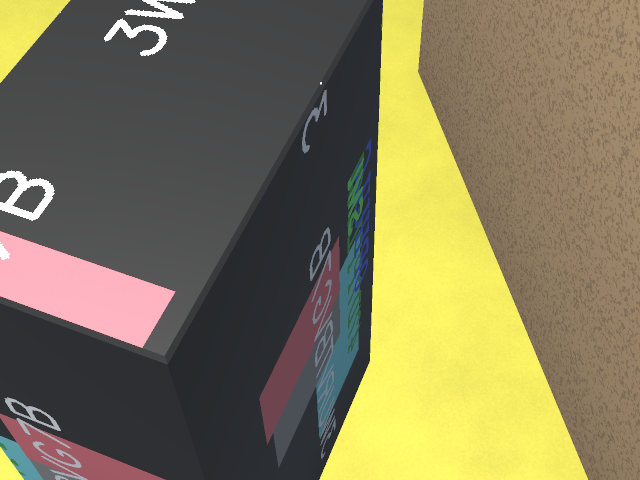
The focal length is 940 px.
### At what distance from the camera does the point at (501, 229) appear in centimeters?
33.3

### How far away does the point at (176, 255) sit from the point where this was shot in centimeters?
15.3

### Can you tell how far the point at (15, 460) is from the camera in centimeters?
22.4

### How far into the scene is the point at (302, 326), counting from the camera in centimeters?
21.5

